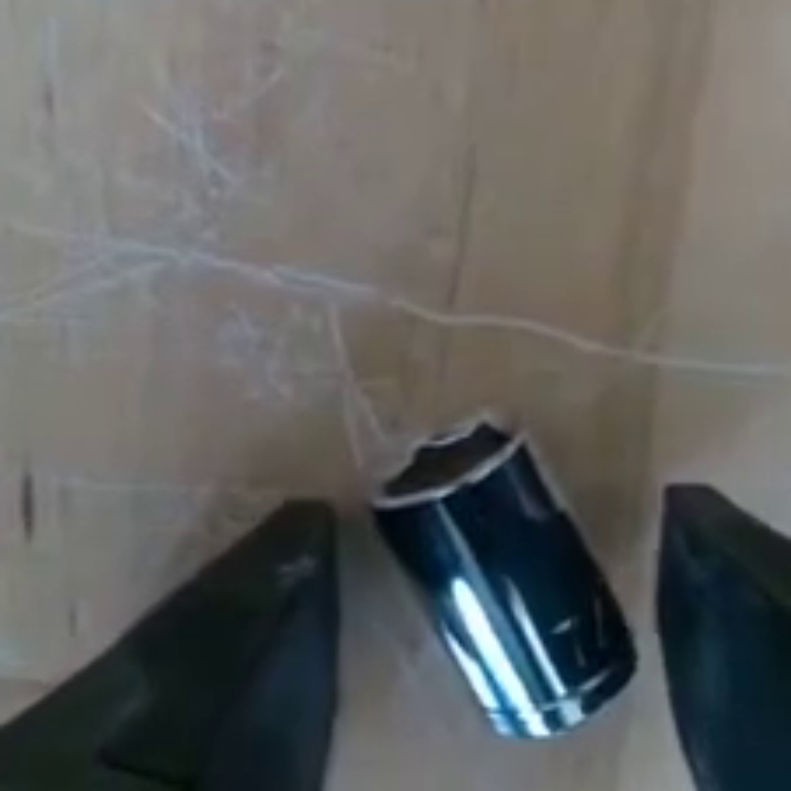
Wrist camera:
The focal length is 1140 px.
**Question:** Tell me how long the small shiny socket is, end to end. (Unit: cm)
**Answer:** 3

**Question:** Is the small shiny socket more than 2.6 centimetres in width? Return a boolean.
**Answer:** False

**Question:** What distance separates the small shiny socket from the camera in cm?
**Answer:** 10

